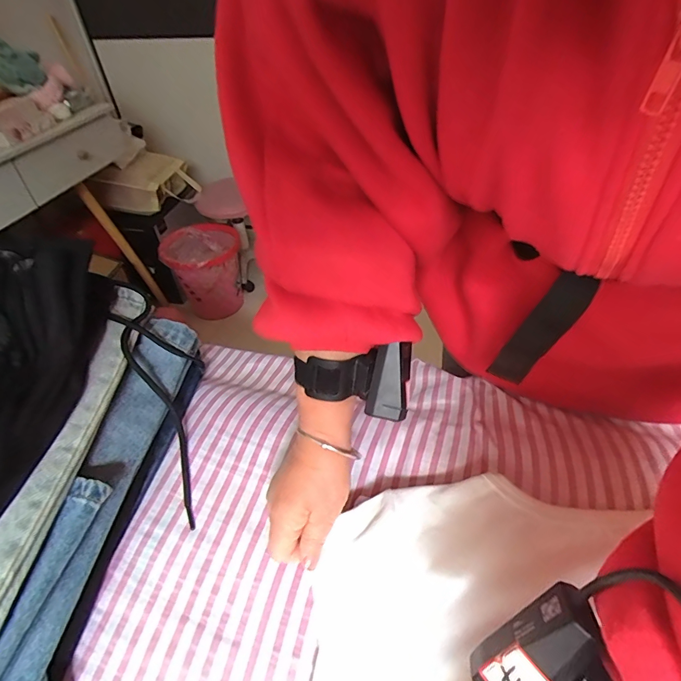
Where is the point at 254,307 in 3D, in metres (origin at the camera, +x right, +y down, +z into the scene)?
(-0.375, -0.142, 1.789)

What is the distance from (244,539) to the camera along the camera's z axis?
0.37 meters

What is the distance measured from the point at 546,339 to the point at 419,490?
6.72 inches

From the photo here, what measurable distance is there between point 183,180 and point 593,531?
180.7cm

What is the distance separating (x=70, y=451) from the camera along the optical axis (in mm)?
333

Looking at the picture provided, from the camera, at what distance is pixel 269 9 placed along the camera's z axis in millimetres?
214

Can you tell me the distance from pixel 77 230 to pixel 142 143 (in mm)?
440

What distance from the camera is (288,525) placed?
0.33 m

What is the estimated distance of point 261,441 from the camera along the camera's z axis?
43.0cm

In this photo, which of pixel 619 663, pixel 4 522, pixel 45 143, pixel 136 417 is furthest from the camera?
pixel 45 143

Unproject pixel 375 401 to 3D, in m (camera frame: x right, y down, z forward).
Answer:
(0.028, 0.050, 0.337)

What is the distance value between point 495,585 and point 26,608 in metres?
0.34

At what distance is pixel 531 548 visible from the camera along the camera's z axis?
0.34 meters

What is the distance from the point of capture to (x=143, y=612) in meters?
0.34

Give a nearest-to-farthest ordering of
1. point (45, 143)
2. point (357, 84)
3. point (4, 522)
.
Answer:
1. point (357, 84)
2. point (4, 522)
3. point (45, 143)

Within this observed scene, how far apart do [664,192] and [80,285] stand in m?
0.41

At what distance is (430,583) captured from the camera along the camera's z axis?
1.054 feet

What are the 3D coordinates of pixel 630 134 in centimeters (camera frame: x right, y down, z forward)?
(11.2, -8.0, 15.8)

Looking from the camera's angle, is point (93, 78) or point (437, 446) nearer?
point (437, 446)

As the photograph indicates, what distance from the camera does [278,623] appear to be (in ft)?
1.08

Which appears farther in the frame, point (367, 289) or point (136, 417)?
point (136, 417)

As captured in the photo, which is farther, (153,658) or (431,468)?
(431,468)

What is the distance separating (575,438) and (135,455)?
44.0 cm
